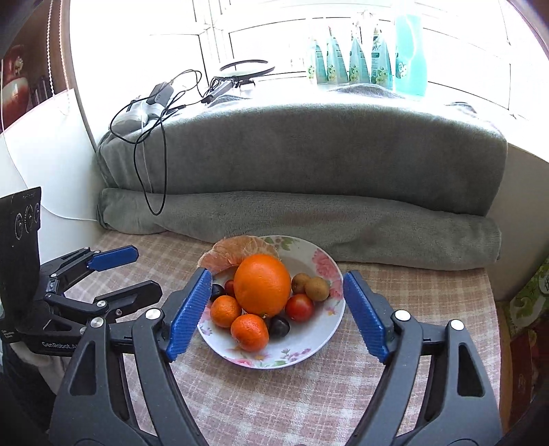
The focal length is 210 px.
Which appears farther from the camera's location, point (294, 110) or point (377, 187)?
point (377, 187)

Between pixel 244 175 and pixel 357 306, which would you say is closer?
pixel 357 306

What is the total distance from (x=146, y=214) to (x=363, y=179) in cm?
40.0

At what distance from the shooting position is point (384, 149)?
0.220 meters

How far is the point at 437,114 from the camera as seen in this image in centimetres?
17.6

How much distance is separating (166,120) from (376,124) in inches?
13.11

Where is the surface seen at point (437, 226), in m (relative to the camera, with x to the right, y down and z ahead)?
(0.218, 0.013, 0.222)

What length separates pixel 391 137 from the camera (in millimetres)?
208

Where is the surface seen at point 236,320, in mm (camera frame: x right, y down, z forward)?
(-38, 104, 191)

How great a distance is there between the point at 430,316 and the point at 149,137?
51.8 cm

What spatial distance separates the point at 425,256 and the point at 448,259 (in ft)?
0.131

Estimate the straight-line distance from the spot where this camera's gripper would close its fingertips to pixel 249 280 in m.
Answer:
0.089

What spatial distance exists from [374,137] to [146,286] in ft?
0.884

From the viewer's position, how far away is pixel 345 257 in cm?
27.7

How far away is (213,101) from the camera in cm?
31.3

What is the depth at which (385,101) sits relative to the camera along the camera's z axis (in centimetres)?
21.1

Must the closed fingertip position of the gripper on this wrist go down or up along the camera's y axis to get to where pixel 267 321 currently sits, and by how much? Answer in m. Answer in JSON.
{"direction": "down", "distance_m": 0.081}

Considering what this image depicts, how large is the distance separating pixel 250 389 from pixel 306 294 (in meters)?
0.129

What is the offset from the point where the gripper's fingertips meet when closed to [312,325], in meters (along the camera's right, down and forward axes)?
(0.040, 0.083, 0.076)

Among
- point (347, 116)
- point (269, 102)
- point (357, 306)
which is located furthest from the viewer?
point (269, 102)

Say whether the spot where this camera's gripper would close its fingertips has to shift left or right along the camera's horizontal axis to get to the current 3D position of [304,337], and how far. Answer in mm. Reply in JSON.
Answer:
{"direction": "right", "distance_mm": 30}

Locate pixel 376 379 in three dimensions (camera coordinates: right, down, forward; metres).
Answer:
(0.107, 0.173, 0.153)

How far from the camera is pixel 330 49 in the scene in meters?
0.437

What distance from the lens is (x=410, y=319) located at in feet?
0.218

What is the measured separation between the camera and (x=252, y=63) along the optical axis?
28.53 inches

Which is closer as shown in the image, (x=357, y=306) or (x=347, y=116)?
(x=357, y=306)

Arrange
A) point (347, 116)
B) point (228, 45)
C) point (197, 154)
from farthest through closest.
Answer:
point (228, 45)
point (197, 154)
point (347, 116)
